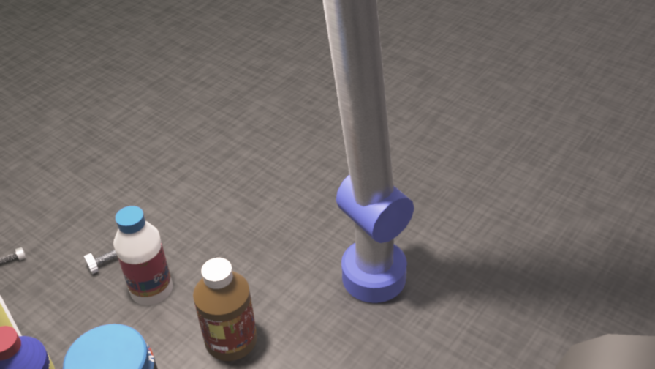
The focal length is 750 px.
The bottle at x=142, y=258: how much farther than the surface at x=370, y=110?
14.2 centimetres
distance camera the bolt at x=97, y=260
92.0 centimetres
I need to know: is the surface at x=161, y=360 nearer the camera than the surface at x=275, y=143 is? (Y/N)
Y
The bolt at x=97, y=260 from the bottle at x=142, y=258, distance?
11.8 centimetres
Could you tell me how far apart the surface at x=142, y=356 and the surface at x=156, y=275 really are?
18.1 centimetres
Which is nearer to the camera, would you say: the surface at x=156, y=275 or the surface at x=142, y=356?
The surface at x=142, y=356
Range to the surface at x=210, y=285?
76.0 centimetres
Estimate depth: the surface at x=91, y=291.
90.4 centimetres
